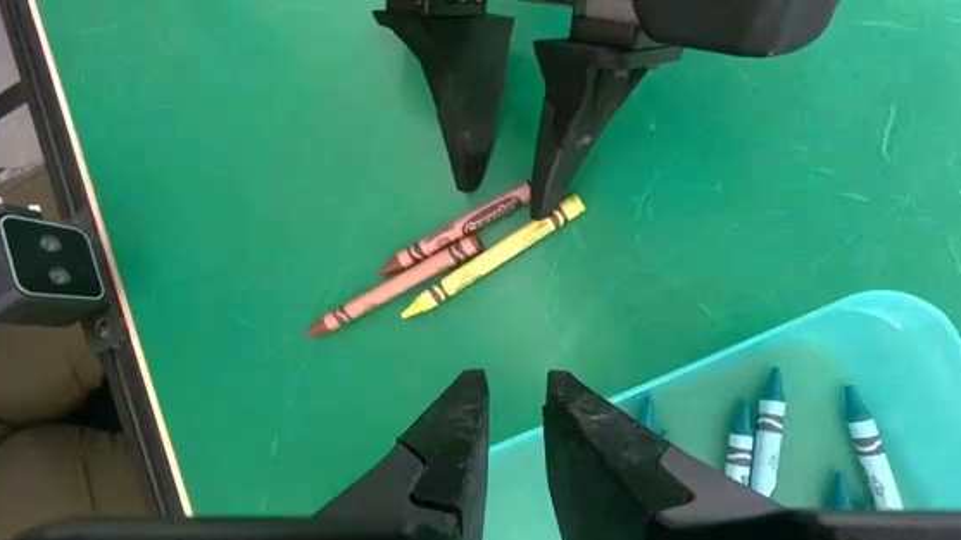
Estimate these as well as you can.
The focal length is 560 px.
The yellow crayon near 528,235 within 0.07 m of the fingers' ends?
no
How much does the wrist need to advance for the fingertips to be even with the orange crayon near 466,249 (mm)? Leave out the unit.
143
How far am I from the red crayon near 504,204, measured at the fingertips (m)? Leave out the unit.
0.148
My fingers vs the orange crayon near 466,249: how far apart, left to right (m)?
left: 0.013
